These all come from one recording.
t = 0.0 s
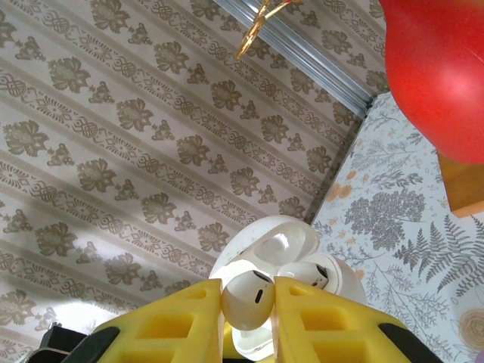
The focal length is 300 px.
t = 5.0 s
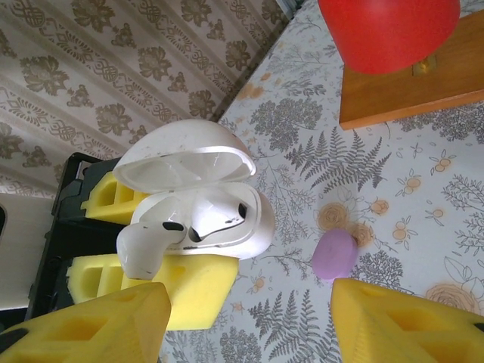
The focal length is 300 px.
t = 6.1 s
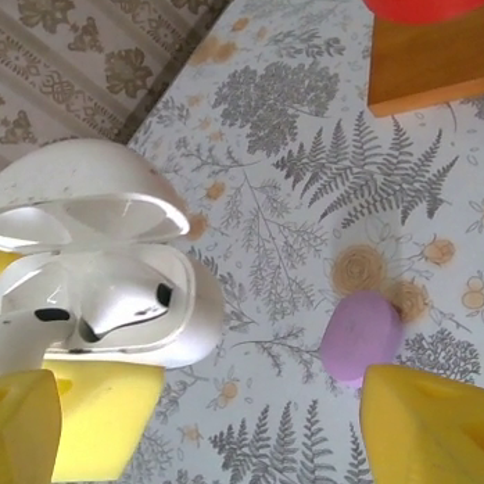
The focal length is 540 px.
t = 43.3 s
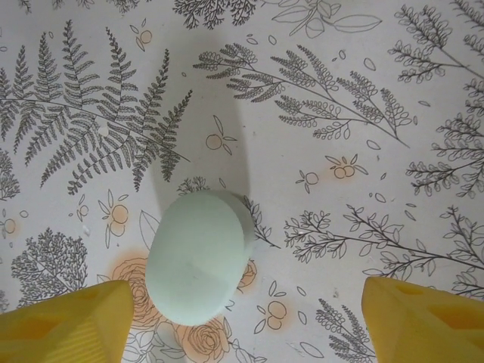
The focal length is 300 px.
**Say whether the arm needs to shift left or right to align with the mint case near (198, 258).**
left

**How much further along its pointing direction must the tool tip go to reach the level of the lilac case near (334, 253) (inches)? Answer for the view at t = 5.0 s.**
approx. 7.3 in

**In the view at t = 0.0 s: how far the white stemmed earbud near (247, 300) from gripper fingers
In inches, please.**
approx. 0.5 in

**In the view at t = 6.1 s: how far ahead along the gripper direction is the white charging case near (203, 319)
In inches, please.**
approx. 0.4 in

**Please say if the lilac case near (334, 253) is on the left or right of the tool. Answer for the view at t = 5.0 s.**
right

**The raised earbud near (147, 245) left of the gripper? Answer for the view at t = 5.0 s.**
yes

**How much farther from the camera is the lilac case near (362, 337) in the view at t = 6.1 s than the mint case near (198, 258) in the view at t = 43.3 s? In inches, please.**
8.5 in

